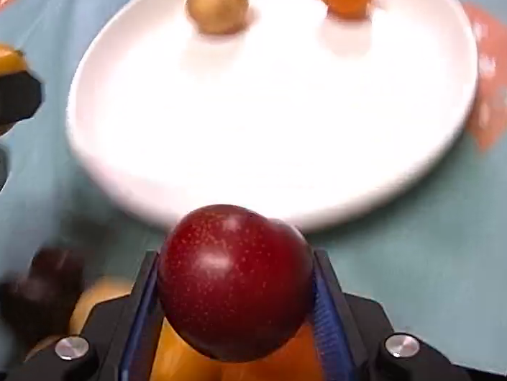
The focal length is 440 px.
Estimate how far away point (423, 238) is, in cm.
19.6
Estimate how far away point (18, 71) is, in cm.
14.9
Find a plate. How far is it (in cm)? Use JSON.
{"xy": [281, 128], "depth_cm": 25.2}
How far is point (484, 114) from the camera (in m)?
0.228
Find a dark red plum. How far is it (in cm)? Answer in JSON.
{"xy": [236, 283], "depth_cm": 9.3}
